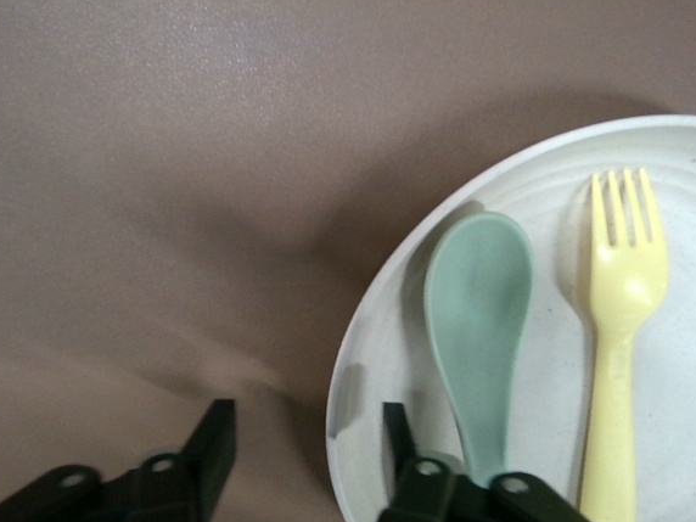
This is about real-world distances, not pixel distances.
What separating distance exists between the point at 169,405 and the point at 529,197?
5.93 inches

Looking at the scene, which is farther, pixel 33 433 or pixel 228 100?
pixel 33 433

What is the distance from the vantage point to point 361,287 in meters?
0.170

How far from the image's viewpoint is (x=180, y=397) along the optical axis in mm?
173

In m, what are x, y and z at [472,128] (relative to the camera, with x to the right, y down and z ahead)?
(0.042, -0.044, 0.159)

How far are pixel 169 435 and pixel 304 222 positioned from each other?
9.7 cm

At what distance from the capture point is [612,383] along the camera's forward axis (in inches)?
7.05

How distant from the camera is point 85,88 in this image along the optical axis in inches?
5.69

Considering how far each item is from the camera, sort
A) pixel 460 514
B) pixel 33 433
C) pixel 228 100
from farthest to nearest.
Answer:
pixel 33 433
pixel 228 100
pixel 460 514

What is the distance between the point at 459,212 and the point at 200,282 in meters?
0.093

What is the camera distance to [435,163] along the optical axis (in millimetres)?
161

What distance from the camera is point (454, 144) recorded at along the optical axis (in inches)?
6.31

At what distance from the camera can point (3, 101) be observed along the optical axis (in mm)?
143

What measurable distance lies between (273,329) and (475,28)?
0.122 m

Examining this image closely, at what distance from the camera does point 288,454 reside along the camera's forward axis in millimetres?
184

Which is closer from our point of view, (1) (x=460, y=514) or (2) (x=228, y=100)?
(1) (x=460, y=514)

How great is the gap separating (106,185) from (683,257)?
206mm

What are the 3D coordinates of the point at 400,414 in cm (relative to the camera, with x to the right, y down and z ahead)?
(1.7, 4.8, 14.8)

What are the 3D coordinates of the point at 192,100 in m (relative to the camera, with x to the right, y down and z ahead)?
(-0.049, -0.051, 0.148)

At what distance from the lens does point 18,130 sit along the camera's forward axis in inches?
5.73

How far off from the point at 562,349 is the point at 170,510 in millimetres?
149

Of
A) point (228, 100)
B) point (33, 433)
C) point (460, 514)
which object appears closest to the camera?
point (460, 514)
